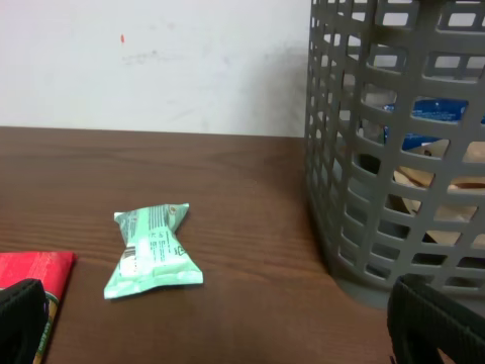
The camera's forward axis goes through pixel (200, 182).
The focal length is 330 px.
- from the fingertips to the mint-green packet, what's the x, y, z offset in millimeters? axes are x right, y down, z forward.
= (-40, 40, 202)
